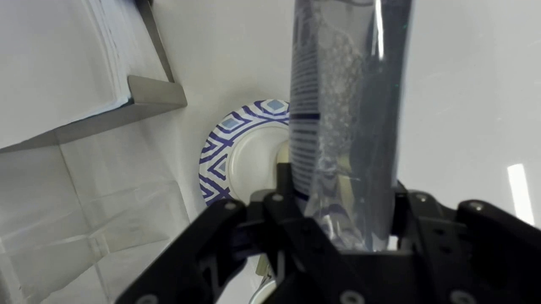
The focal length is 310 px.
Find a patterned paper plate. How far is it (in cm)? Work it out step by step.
Pixel: (247, 137)
Edges: (202, 150), (276, 153)
Size in pixels = √((276 − 202)² + (153 − 150)²) = 74 px
True size ≈ 8.2 cm
Distance = focal length × true size / size in pixels = 310 × 8.2 / 74 = 34.4 cm
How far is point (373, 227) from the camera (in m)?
0.14
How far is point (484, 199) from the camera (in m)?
0.34
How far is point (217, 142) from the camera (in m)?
0.32
